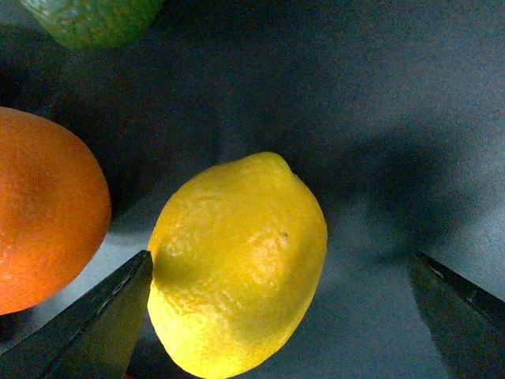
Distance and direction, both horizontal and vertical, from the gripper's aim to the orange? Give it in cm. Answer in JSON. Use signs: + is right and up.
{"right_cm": -9.0, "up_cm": 0.3}
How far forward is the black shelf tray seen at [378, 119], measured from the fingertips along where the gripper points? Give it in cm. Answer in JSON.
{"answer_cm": 5.2}
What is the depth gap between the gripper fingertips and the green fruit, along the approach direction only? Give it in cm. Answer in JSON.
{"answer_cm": 4.9}
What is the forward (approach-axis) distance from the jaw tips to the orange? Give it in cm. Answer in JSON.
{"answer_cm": 2.4}
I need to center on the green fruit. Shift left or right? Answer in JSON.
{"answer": "left"}
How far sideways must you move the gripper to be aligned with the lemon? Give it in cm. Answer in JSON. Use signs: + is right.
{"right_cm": -1.3}
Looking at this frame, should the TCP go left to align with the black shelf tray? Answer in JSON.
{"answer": false}
